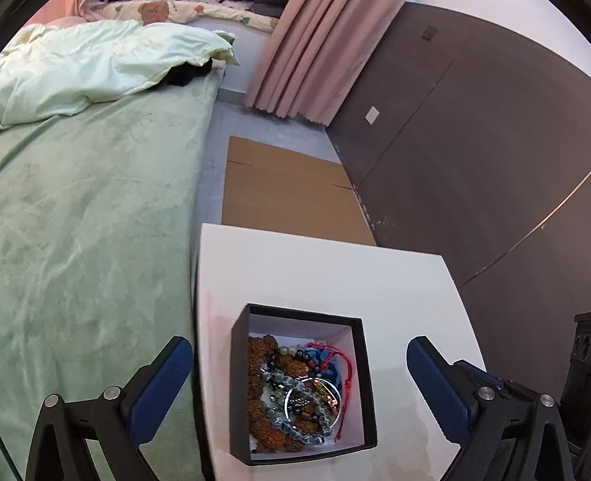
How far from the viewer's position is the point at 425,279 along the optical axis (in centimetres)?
39.0

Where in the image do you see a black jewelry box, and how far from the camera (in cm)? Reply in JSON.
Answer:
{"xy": [302, 383], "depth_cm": 18.0}

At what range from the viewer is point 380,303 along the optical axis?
0.32m

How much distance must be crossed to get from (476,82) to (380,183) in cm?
69.0

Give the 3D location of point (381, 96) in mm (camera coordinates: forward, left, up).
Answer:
(1209, -472, 819)

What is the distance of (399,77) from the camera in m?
1.08

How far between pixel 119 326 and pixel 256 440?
0.497 ft

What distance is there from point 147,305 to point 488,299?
856 mm

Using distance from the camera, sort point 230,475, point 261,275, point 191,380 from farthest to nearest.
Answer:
point 261,275 → point 191,380 → point 230,475

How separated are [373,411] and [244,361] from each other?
0.362 feet

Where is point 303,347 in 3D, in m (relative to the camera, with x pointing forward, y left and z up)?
(0.222, -0.007, -0.099)

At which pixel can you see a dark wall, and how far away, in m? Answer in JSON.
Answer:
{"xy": [482, 162], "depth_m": 0.678}

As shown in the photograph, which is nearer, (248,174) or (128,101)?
(128,101)

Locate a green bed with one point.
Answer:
(68, 224)

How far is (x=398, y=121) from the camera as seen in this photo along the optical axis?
108.9 cm

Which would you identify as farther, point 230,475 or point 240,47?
point 240,47

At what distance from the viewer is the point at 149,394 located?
0.07 metres

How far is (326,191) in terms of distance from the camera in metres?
1.26

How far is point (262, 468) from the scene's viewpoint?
0.481 feet

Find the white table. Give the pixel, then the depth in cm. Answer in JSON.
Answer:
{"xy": [321, 274], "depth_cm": 30.8}

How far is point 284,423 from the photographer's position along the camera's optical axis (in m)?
0.16
